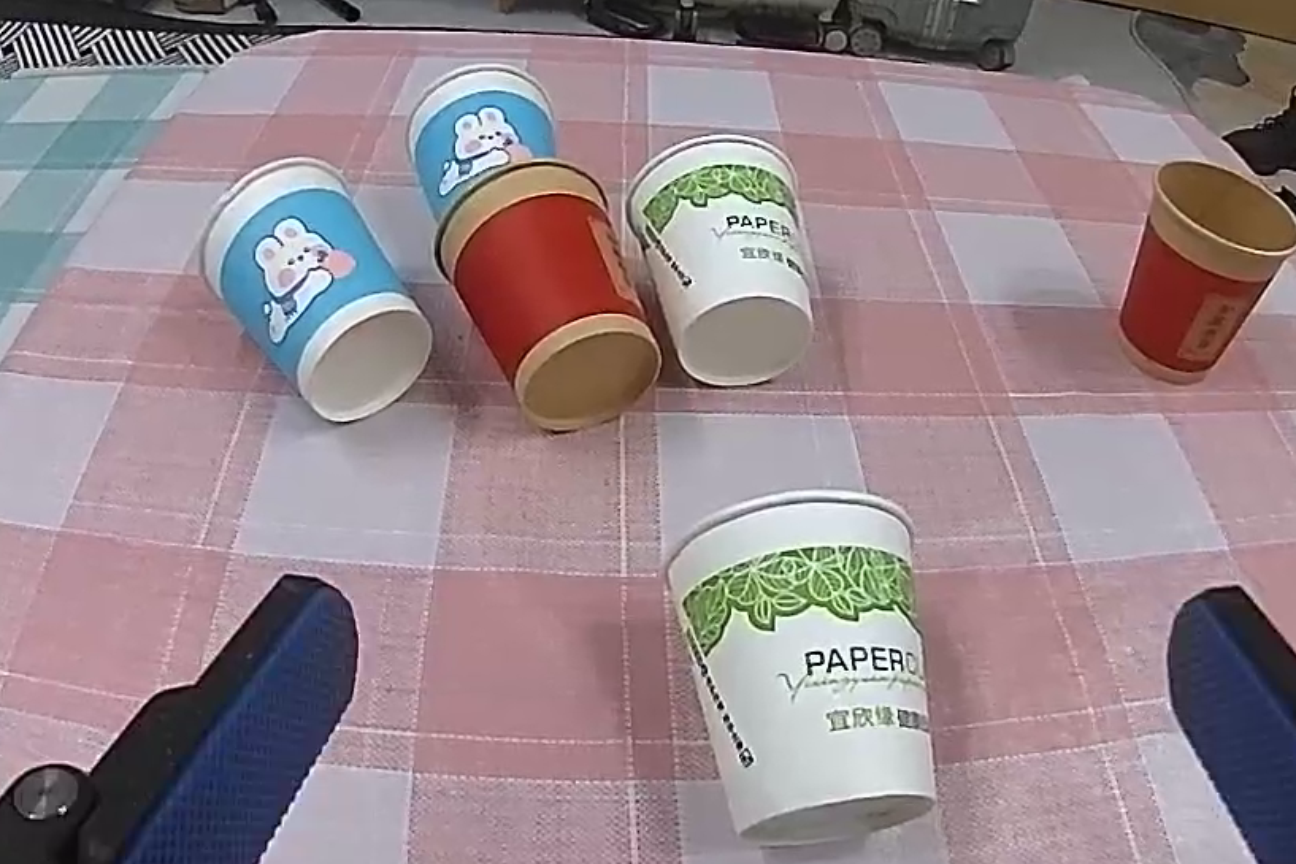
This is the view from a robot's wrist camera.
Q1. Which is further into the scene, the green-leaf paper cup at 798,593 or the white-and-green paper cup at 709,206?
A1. The white-and-green paper cup

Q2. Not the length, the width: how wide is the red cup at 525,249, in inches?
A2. 2.4 in

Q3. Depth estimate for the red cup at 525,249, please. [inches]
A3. 13.9 in

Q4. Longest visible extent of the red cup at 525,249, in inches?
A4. 4.1 in

